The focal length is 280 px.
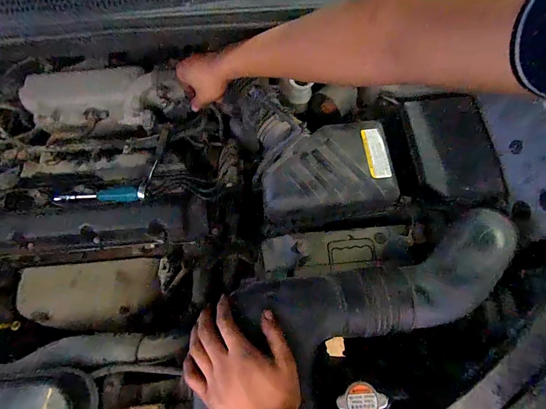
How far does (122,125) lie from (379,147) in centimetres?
51.1

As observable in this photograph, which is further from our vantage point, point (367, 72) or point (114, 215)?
point (114, 215)

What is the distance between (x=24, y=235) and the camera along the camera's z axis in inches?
20.97

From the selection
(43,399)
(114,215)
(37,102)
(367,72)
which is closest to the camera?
(367,72)

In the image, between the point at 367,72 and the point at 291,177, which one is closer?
the point at 367,72

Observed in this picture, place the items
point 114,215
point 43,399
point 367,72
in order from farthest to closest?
point 114,215
point 43,399
point 367,72

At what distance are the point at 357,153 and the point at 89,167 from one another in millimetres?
527

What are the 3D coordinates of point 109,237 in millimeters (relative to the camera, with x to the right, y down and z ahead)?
(-311, 62, 539)

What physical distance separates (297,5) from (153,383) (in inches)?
23.87

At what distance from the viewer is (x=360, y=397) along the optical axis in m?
0.351

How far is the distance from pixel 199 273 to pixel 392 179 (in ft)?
1.307

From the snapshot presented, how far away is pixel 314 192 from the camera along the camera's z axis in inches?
19.33

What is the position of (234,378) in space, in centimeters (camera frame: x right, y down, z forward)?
(-4.4, 19.9, 32.3)

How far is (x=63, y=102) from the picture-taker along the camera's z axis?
0.597m

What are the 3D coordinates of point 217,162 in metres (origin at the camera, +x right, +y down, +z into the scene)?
(-0.116, -0.088, 0.590)

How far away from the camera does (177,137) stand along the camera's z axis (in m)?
0.584

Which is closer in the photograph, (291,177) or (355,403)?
(355,403)

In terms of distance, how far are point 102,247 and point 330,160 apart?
0.478 m

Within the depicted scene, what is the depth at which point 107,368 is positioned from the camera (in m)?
0.424

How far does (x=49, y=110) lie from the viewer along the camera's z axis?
0.603 m

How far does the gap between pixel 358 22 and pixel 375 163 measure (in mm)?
246

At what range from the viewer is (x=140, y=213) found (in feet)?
1.731

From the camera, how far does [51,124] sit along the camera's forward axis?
595mm
